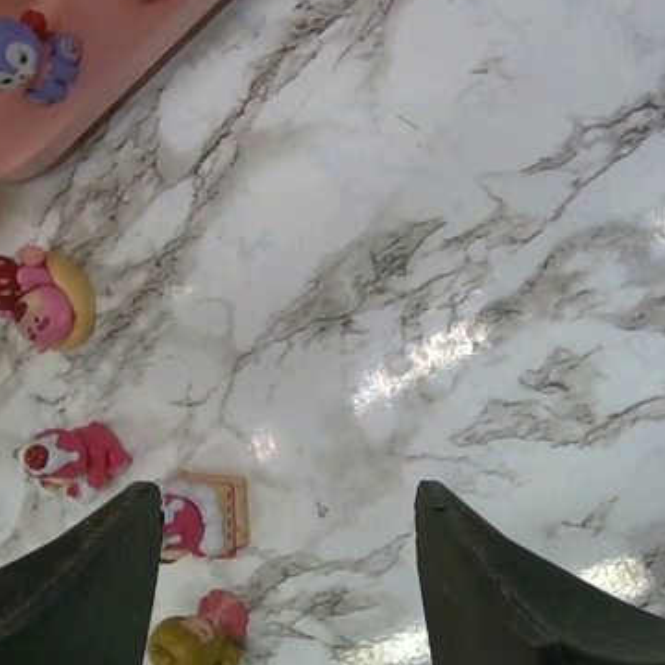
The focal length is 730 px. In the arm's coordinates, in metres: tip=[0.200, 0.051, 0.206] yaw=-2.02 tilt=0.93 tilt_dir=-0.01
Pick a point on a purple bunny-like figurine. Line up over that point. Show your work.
Purple bunny-like figurine: at (12, 52)
Where the gripper would land: (524, 419)
Offset right in the image ≈ -0.231 m
Offset up in the image ≈ 0.180 m
Image right, in the arm's axes = (cos(yaw), sin(yaw)) = (cos(-2.02), sin(-2.02)) = (-0.434, -0.901)
Image up, in the arm's axes = (-sin(yaw), cos(yaw)) = (0.901, -0.434)
Move = offset right × image right + offset up × image up = -0.231 × (-0.434, -0.901) + 0.180 × (0.901, -0.434) = (0.262, 0.130) m
Target = tip + move = (0.200, 0.051) + (0.262, 0.130) = (0.462, 0.181) m
Length of the move = √(0.262² + 0.130²) = 0.292 m
Lined up to begin with (within 0.02 m)? 0.292 ≥ 0.02, so no
